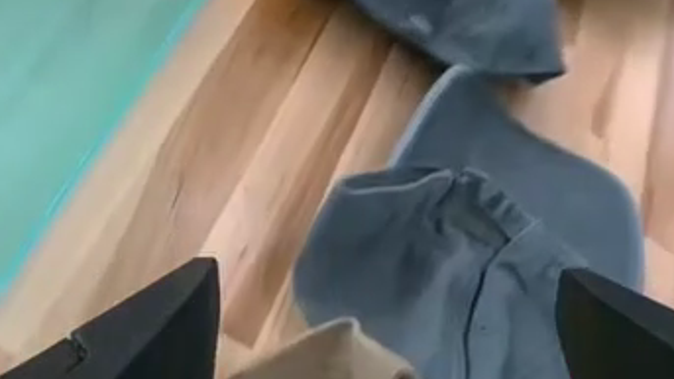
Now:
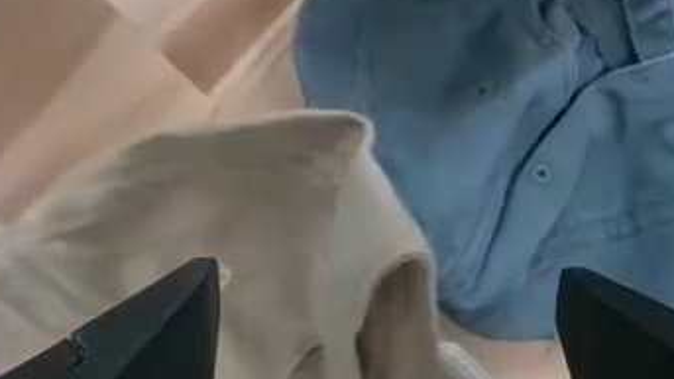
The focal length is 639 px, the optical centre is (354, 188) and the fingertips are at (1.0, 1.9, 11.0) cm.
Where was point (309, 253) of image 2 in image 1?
out of view
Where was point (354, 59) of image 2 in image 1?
[334, 296]
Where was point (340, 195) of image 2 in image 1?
[352, 374]
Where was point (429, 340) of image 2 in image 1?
out of view
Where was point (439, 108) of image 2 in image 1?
[396, 309]
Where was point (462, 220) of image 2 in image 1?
[439, 368]
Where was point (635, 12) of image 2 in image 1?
[493, 212]
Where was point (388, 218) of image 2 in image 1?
[384, 358]
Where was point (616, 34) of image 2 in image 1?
[491, 229]
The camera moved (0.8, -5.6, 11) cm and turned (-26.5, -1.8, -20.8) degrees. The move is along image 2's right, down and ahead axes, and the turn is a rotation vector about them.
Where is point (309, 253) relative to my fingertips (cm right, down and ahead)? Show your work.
Same point in image 1: out of view, so can't triangulate
Depth ≈ 22.5 cm
Right of the camera = (x - centre x) · depth / focal length = (309 - 354) · 22.5 / 639 = -1.6 cm
Down from the camera = (y - centre y) · depth / focal length = (253 - 188) · 22.5 / 639 = 2.3 cm
Offset = (right, down, depth) - fingertips = (-1.6, 2.3, 22.5) - (1.0, 1.9, 11.0) = (-2.6, 0.4, 11.5) cm
Would the fingertips close on that exact spot? no
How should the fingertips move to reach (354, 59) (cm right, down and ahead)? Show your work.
Same point in image 1: (334, 296)
Lens distortion: small
Corrected for the turn = (334, 296) rotated by (26.5, 1.8, 20.8) degrees = (371, -11)
Parallax in y = -11 - 59 = -70 px
Pixels from centre = -11 - 188 = -199 px
Depth = (focal length · move down - pixels from centre · move ahead) / parallax = (639 · (-5.6) - (-199) · 11) / (-70) = (-3578.4 - (-2189)) / (-70) = -1389.4 / (-70) = 19.8 cm
Right of the camera = (x - centre x) · depth / focal length = (354 - 354) · 19.8 / 639 = 0.0 cm
Down from the camera = (y - centre y) · depth / focal length = (59 - 188) · 19.8 / 639 = -4.0 cm
Offset = (right, down, depth) - fingertips = (0.0, -4.0, 19.8) - (1.0, 1.9, 11.0) = (-1.0, -5.9, 8.8) cm
Would the fingertips close on that exact spot? no
